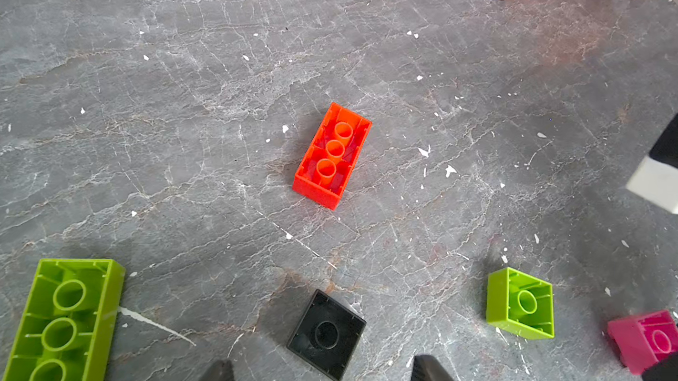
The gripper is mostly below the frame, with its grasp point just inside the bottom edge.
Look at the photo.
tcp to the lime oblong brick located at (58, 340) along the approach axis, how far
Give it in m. 0.043 m.
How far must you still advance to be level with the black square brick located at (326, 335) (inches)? 2.2 in.
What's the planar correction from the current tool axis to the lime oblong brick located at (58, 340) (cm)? Left 12.4 cm and down 3.4 cm.
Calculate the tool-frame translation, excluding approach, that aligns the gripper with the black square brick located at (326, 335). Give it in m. Right 0.001 m and down 0.047 m.
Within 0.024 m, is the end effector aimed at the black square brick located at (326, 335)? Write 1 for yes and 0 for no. 0
